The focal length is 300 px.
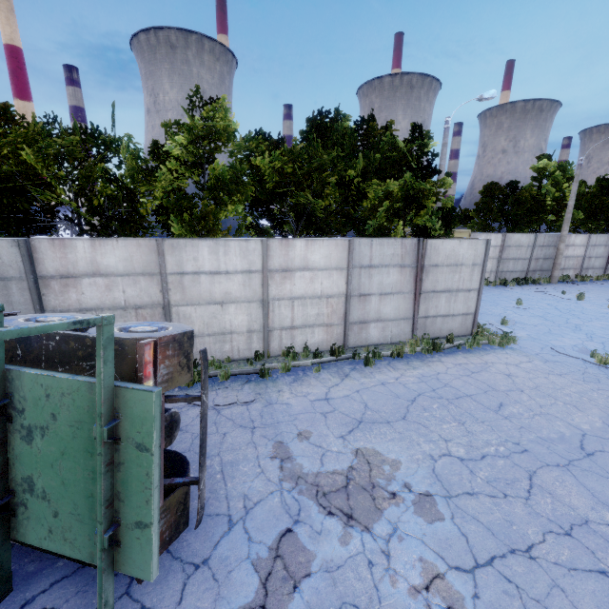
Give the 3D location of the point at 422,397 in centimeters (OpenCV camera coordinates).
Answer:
(297, 234, 770)

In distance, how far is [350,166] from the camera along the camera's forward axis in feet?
43.1

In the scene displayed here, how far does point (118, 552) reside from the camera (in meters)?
3.16

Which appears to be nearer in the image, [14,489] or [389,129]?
[14,489]

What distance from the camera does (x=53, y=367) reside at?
3.50 m

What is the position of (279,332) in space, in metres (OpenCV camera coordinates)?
(-0.80, 0.89, 9.67)

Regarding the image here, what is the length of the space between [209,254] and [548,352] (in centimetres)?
1172

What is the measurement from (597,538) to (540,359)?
22.9ft

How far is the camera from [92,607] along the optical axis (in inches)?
134

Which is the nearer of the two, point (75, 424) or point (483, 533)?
point (75, 424)

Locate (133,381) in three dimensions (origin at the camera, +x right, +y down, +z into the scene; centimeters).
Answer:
(-194, 87, 345)

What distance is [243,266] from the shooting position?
345 inches

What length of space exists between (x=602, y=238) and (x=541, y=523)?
30998mm

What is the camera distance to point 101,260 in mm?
7746

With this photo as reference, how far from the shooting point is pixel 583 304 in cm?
1720

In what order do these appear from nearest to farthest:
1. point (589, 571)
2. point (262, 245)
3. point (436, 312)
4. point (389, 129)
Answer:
1. point (589, 571)
2. point (262, 245)
3. point (436, 312)
4. point (389, 129)

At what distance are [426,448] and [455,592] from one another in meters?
2.47

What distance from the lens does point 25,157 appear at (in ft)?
24.5

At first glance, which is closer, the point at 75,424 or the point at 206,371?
the point at 75,424

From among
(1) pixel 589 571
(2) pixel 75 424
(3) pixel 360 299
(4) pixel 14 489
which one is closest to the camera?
(2) pixel 75 424

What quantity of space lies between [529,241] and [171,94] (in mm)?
78993

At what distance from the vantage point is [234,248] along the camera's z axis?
855 cm

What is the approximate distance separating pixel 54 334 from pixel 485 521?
6.29m
